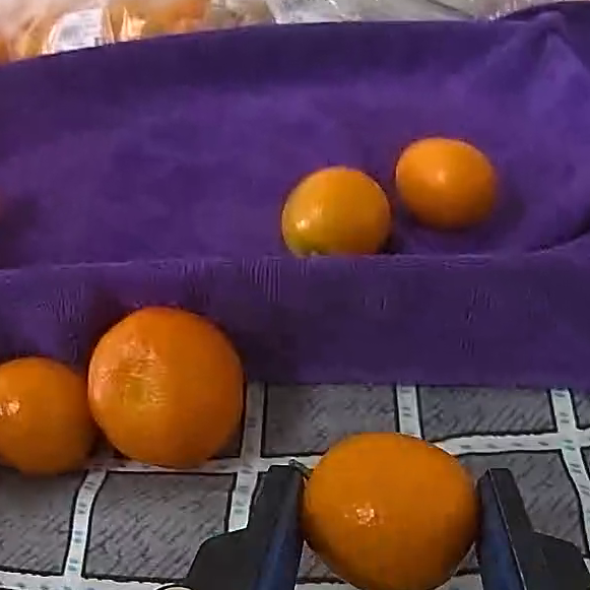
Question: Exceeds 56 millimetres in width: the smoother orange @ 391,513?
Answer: no

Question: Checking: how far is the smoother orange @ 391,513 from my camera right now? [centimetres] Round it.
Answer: around 10 centimetres

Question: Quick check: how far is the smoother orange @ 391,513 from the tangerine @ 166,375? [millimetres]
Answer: around 67 millimetres

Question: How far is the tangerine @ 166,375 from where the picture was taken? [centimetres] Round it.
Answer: around 14 centimetres

